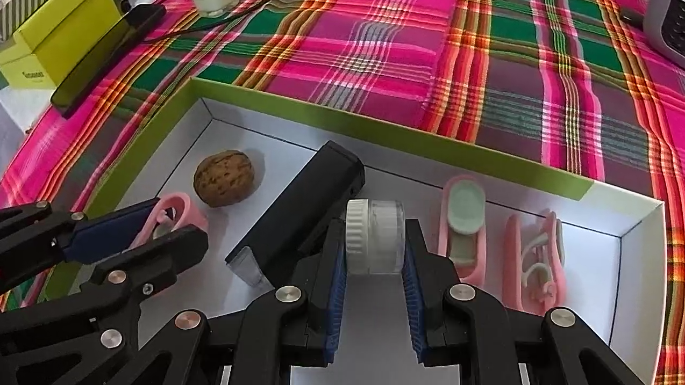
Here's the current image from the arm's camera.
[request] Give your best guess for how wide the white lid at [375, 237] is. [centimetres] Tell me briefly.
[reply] I'd say 2.0 cm.
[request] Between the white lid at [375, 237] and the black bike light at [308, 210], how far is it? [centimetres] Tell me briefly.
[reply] I get 2.8 cm.
